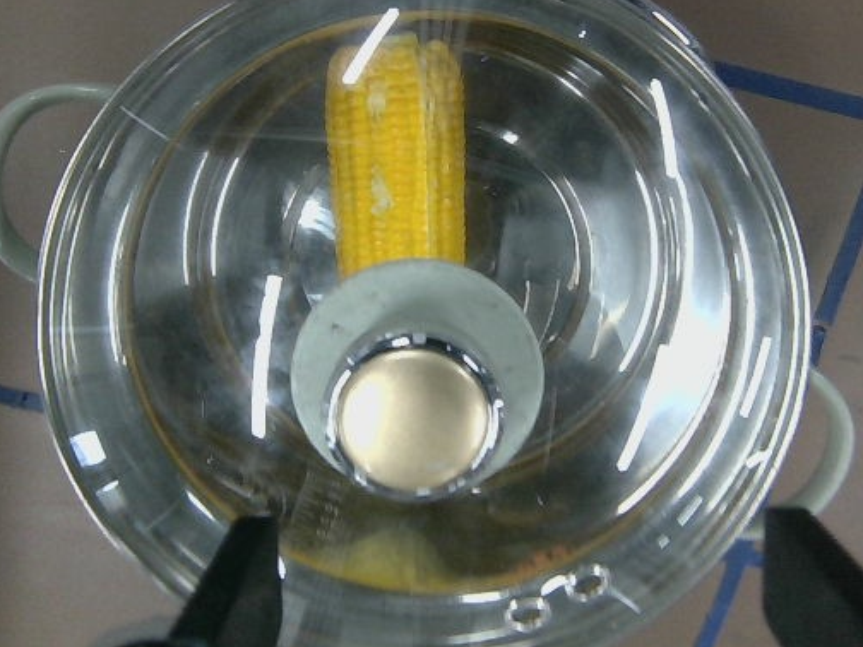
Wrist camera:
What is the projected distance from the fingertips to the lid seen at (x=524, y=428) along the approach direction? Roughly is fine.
6 centimeters
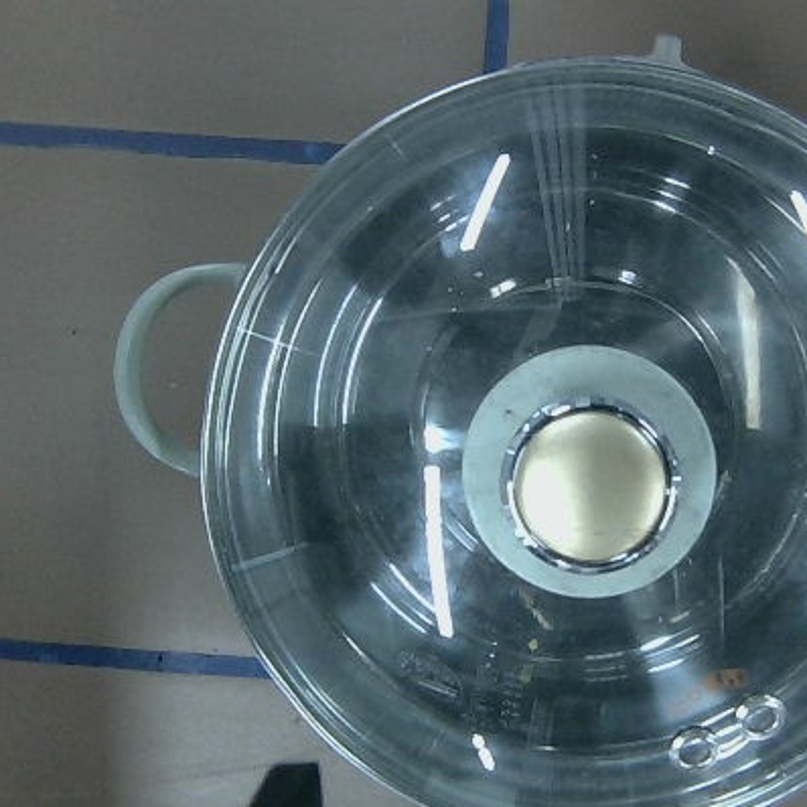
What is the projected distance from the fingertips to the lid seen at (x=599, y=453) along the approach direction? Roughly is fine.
8 centimeters
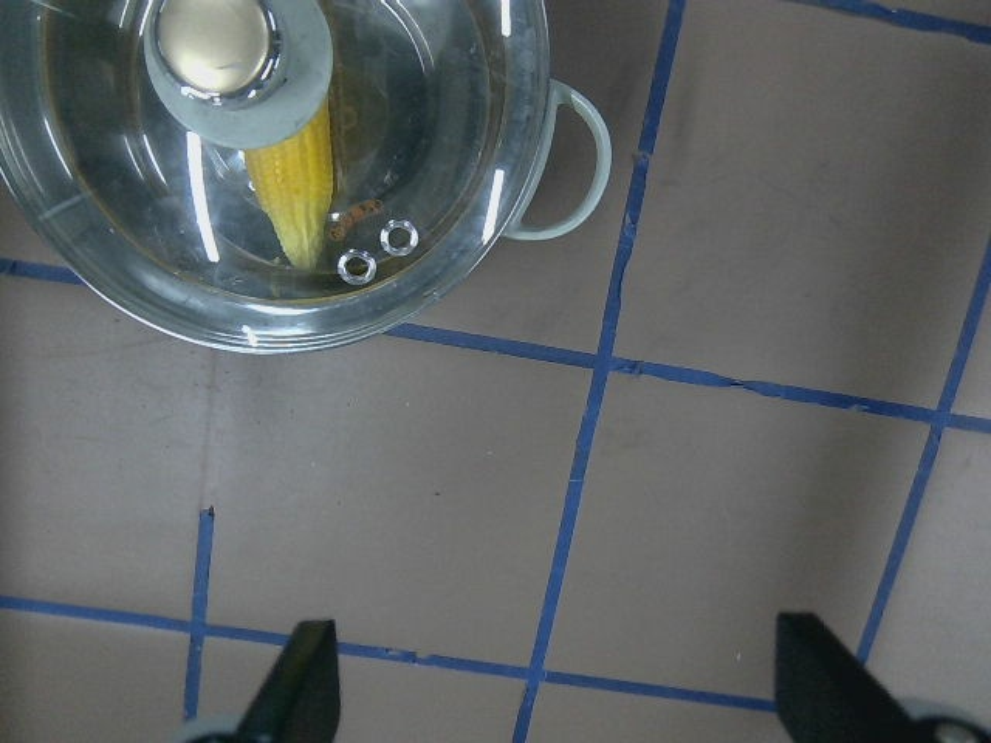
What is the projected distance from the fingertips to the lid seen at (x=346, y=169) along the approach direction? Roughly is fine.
27 centimeters
